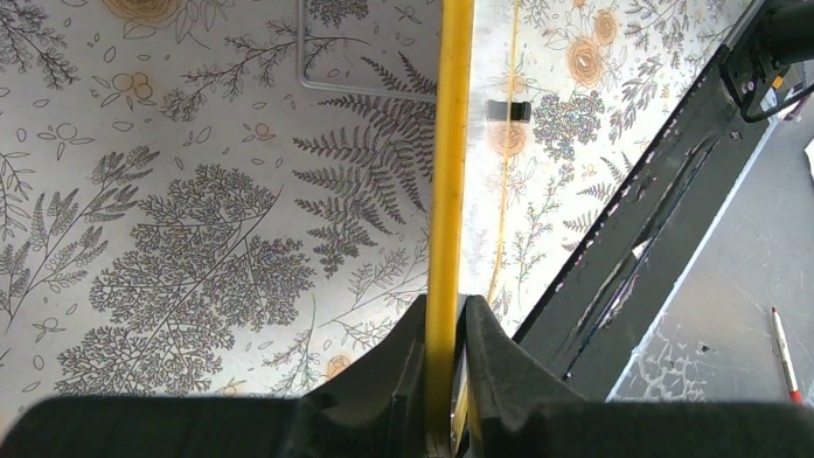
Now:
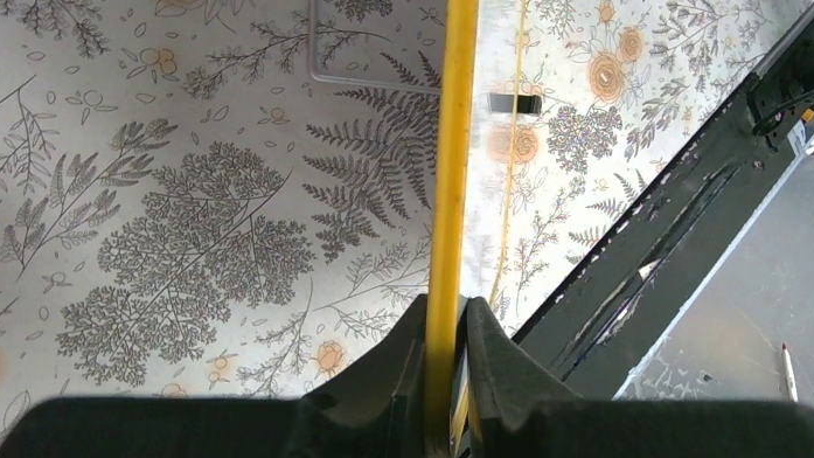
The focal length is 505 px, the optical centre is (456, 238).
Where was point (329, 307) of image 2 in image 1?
[334, 322]
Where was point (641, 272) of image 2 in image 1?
[635, 252]
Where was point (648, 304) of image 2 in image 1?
[644, 283]
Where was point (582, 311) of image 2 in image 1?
[581, 297]
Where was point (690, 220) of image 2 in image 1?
[677, 196]
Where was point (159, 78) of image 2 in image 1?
[135, 104]
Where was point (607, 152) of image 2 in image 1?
[592, 137]
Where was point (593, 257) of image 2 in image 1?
[588, 242]
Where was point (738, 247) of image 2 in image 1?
[724, 217]
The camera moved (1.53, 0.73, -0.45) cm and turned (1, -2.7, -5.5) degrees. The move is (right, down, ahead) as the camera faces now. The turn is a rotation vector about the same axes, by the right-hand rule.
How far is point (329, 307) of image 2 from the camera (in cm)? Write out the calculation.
Same point in image 1: (334, 322)
Lens distortion: small
Without the rotation = (334, 322) rotated by (-1, 2.7, 5.5) degrees = (351, 319)
Disparity in x = 351 - 329 = 22 px
Pixels from centre = 351 - 456 = -105 px
Depth = (focal length * move right - pixels from centre * move ahead) / disparity = (505 * 1.53 - (-105) * (-0.45)) / 22 = (772.65 - 47.25) / 22 = 725.4 / 22 = 33.0 cm
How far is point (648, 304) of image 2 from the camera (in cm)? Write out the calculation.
Same point in image 1: (644, 283)
Lens distortion: small
Without the rotation = (644, 283) rotated by (-1, 2.7, 5.5) degrees = (666, 312)
Disparity in x = 666 - 648 = 18 px
Pixels from centre = 666 - 456 = 210 px
Depth = (focal length * move right - pixels from centre * move ahead) / disparity = (505 * 1.53 - 210 * (-0.45)) / 18 = (772.65 - (-94.5)) / 18 = 867.15 / 18 = 48.2 cm
